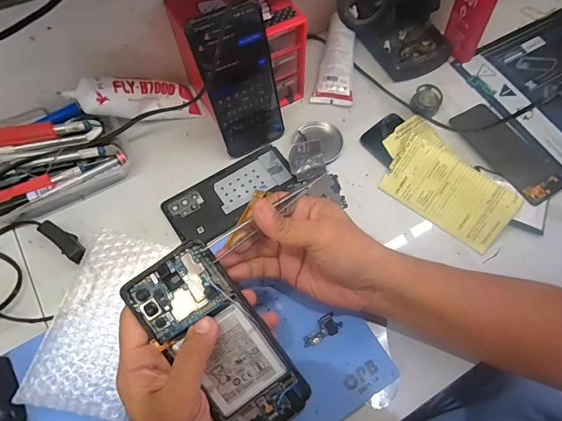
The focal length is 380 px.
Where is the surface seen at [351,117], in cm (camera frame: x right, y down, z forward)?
(9.6, -12.5, 50.5)

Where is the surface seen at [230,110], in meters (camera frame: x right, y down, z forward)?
(-0.055, -0.112, 0.433)

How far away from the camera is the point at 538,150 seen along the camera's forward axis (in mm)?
472

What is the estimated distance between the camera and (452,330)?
32.1 centimetres

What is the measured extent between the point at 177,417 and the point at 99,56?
1.294 ft

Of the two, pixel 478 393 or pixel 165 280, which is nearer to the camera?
pixel 165 280

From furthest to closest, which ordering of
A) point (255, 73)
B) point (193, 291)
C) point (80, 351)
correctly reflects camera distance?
point (255, 73) → point (80, 351) → point (193, 291)

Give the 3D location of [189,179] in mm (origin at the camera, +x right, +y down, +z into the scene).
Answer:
(-109, -37, 467)

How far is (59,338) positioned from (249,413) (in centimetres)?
19.5

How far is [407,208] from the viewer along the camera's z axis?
1.448 ft

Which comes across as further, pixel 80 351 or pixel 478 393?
pixel 478 393

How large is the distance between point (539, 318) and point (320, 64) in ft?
1.347

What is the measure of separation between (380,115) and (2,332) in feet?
1.606

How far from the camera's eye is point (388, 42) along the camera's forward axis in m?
0.544

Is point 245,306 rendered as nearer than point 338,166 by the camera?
Yes

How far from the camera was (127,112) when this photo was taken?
461 millimetres

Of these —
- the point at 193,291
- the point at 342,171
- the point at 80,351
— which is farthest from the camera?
the point at 342,171

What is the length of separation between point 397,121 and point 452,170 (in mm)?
105

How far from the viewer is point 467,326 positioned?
31.7 cm

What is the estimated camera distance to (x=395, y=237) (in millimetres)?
429

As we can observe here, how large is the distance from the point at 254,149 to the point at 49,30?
9.28 inches

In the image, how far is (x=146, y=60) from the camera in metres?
0.482

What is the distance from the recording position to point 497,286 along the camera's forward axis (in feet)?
1.086
